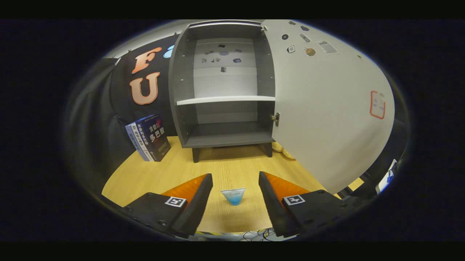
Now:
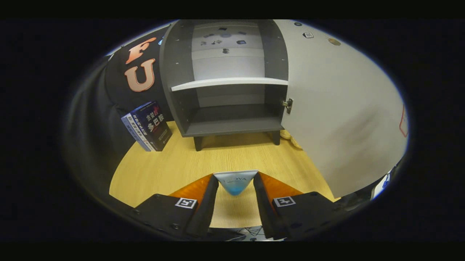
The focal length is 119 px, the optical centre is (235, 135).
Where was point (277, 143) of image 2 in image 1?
[270, 155]
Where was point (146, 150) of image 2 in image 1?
[144, 160]
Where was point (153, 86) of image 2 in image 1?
[155, 100]
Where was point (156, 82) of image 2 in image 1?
[158, 97]
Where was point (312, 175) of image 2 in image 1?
[305, 181]
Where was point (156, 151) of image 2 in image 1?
[154, 161]
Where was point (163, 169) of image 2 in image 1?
[161, 177]
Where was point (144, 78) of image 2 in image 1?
[148, 91]
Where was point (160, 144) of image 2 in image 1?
[159, 155]
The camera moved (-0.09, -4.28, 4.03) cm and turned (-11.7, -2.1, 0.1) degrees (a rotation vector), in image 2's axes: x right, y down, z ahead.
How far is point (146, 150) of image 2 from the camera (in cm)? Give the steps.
Match in image 1: (144, 160)
Lens distortion: too large to triangulate
Estimated depth ~ 49.6 cm
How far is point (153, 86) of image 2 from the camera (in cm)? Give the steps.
Match in image 1: (155, 100)
Lens distortion: too large to triangulate
Estimated depth ~ 66.4 cm
